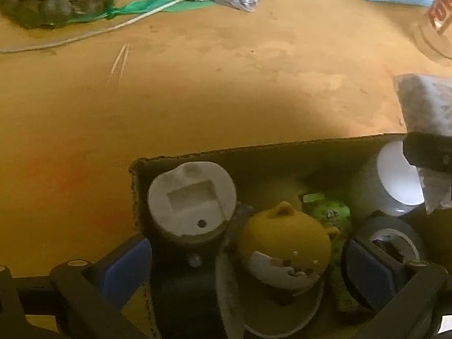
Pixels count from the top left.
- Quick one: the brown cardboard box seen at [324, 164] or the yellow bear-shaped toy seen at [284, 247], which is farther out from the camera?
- the brown cardboard box
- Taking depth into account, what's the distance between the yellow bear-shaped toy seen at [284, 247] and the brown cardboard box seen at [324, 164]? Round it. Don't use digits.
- eight centimetres
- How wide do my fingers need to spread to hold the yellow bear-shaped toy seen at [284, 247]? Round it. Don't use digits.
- six centimetres
